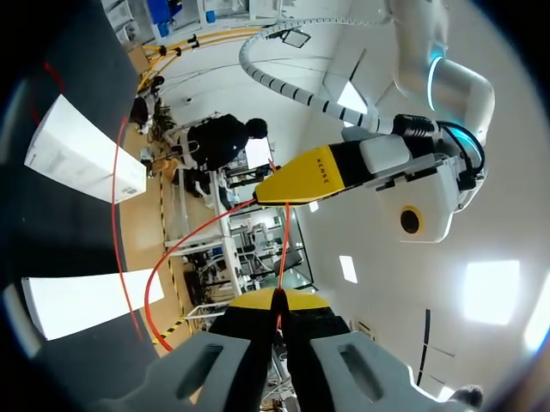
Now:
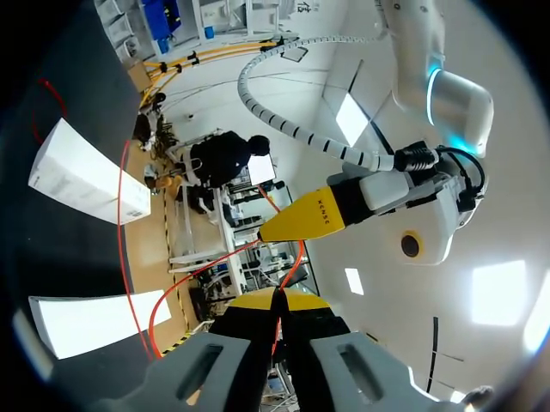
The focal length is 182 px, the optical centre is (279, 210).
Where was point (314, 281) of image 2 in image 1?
[308, 268]
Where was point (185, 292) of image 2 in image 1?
[180, 276]
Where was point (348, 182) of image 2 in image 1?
[348, 144]
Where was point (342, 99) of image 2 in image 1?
[343, 87]
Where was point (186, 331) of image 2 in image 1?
[181, 316]
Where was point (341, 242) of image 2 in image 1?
[336, 227]
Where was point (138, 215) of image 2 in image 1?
[133, 193]
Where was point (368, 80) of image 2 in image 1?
[370, 69]
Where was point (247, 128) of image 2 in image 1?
[245, 111]
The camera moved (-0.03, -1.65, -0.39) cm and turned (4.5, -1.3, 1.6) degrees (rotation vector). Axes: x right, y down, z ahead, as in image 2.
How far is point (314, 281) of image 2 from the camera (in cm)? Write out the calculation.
In image 1: (308, 268)
Lens distortion: too large to triangulate
Depth: about 567.0 cm
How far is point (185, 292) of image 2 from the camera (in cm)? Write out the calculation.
In image 1: (180, 276)
Lens distortion: too large to triangulate
Depth: about 177.9 cm
